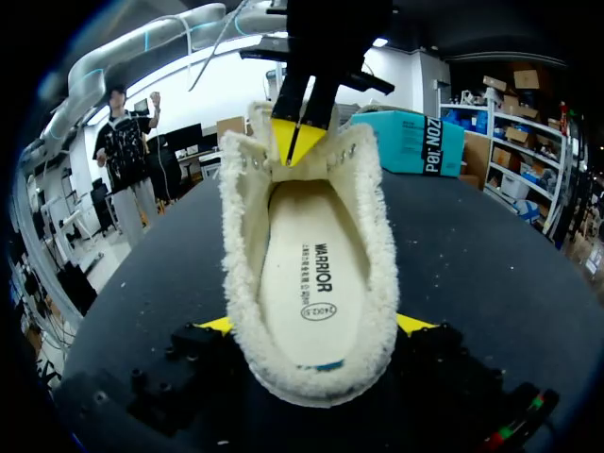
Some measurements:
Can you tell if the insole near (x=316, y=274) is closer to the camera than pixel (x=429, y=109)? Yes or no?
Yes
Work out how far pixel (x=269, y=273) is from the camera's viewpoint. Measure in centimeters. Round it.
11
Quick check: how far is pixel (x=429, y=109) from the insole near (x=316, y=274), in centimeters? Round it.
414
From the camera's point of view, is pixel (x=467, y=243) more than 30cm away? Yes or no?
No
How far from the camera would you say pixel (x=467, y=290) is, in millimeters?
119
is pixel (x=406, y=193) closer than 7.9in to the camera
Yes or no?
No
